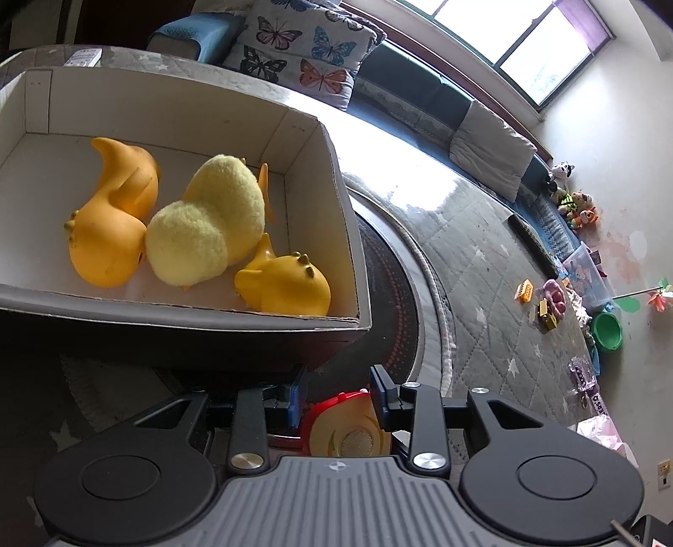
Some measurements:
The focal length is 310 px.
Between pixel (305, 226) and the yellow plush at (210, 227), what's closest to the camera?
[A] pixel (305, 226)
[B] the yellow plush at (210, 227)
B

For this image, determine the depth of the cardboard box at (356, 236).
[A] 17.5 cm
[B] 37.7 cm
A

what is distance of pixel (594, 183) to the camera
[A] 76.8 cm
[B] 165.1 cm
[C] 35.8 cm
B

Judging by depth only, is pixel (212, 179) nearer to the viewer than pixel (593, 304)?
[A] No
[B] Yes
B

